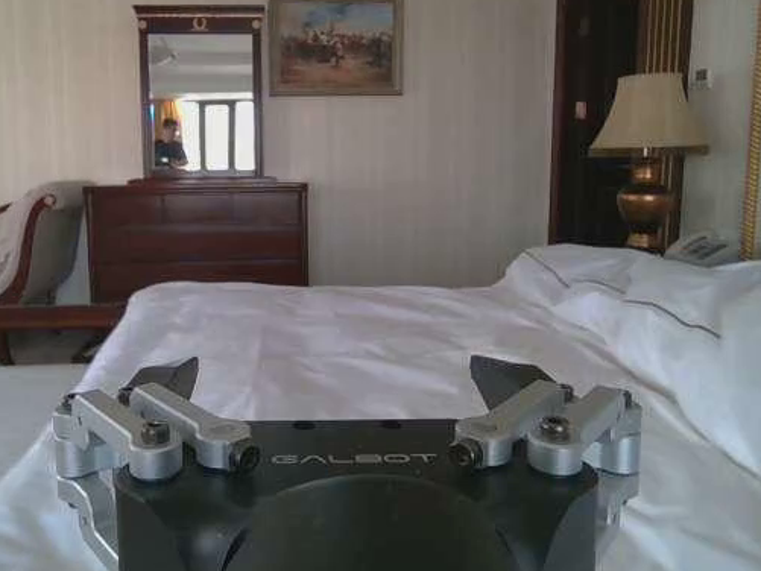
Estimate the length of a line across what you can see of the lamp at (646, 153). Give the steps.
True size: about 58.4 cm
Opposite edges: (621, 213), (680, 75)
Size in pixels = sqrt((680 - 621)^2 + (213 - 75)^2) = 150 px
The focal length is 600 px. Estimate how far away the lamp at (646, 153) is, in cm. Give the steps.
Distance from the camera = focal length * true size / size in pixels = 600 * 58.4 / 150 = 233.6 cm
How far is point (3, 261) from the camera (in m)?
2.870
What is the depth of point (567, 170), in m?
3.580
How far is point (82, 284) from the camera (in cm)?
339.9
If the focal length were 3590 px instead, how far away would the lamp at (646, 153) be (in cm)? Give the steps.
Distance from the camera = focal length * true size / size in pixels = 3590 * 58.4 / 150 = 1397.7 cm
